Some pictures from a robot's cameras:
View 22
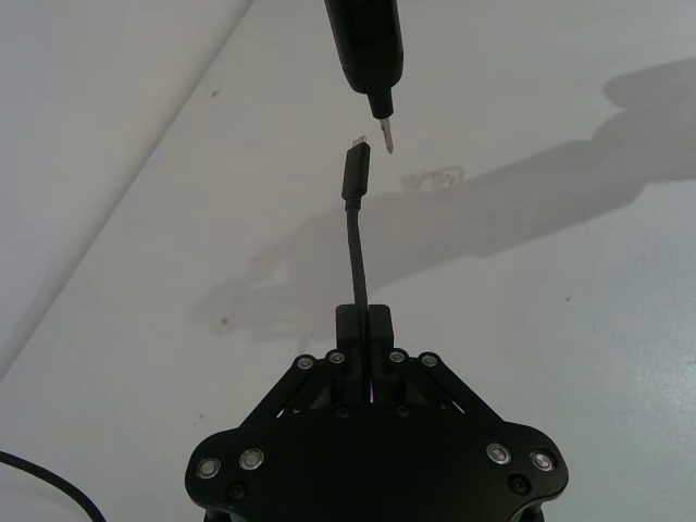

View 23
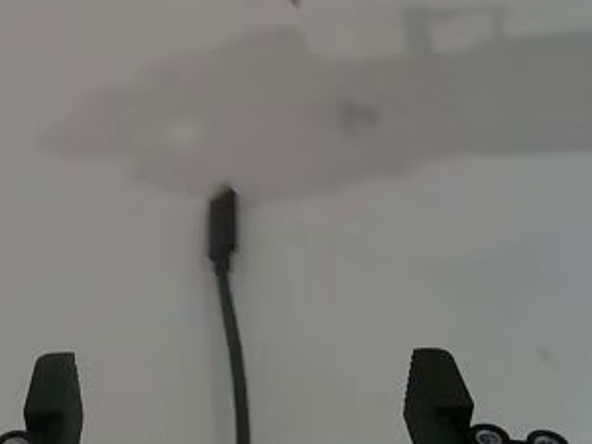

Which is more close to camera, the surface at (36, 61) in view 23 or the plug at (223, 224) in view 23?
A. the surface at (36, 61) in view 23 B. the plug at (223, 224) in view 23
B.
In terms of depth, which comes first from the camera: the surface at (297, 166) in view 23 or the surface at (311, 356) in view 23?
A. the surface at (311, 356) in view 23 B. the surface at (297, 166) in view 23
A.
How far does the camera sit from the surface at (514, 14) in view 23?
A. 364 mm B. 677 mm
A.
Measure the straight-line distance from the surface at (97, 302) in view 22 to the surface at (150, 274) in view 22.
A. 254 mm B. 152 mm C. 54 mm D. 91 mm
C.
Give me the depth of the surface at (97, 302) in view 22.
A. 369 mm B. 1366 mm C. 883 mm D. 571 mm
A.
